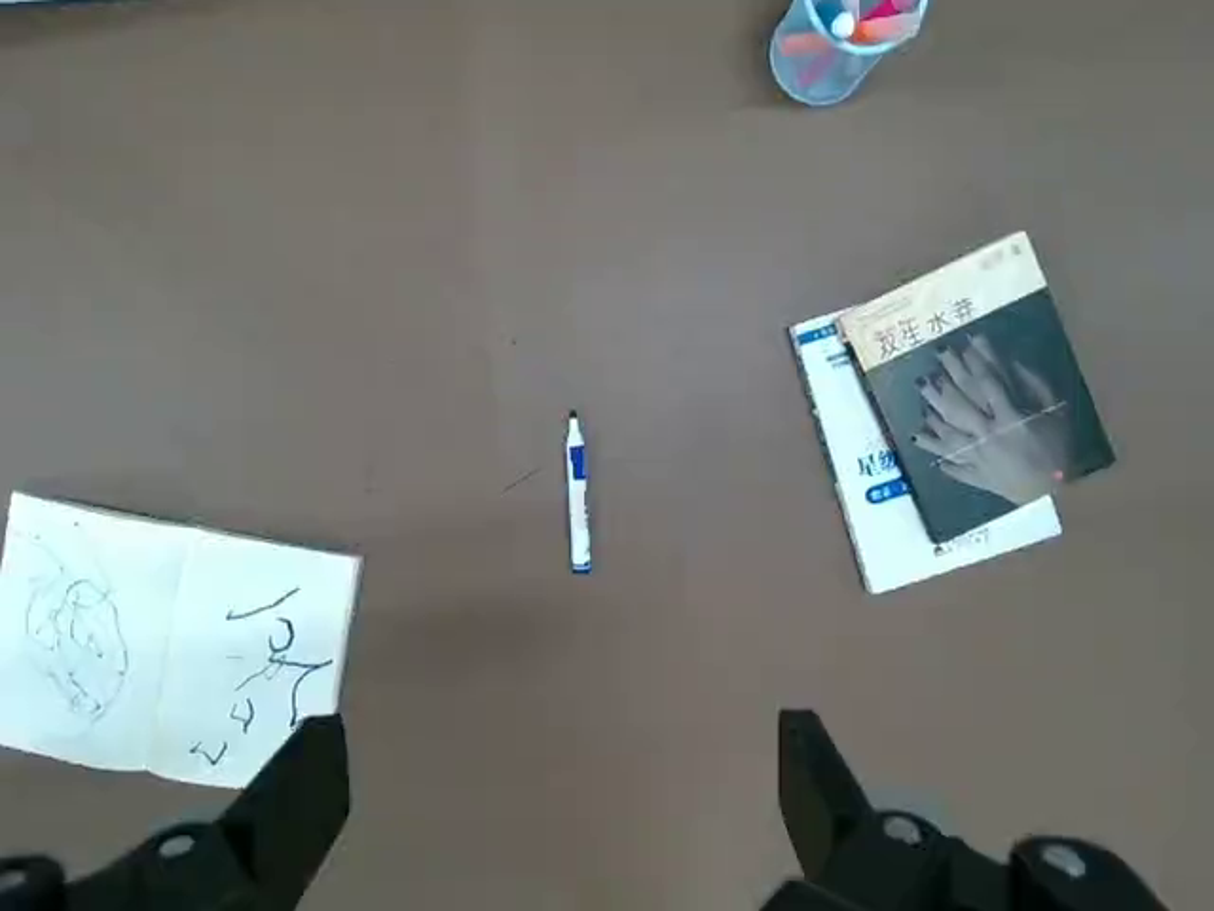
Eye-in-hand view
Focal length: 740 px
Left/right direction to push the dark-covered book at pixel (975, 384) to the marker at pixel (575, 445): left.
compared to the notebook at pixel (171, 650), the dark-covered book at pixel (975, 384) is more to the right in this shot.
